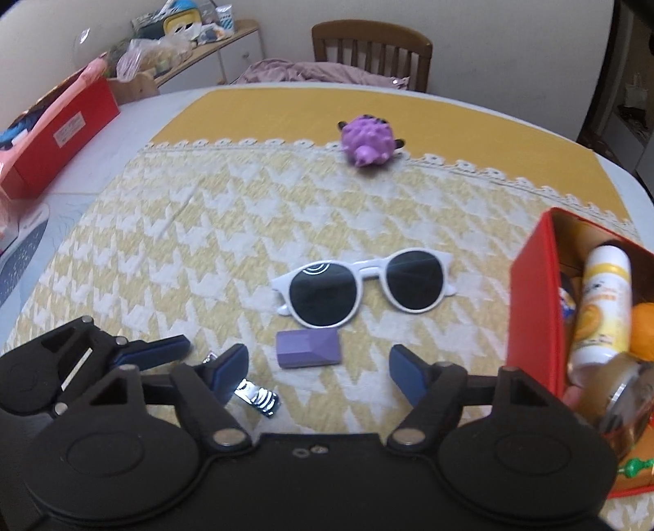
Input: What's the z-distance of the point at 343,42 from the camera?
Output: Around 32.3 in
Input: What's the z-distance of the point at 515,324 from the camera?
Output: Around 6.8 in
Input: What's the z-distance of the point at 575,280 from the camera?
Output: Around 7.4 in
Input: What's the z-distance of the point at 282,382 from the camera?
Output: Around 7.0 in
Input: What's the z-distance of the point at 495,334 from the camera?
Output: Around 7.1 in
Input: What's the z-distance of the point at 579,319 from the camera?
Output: Around 5.8 in
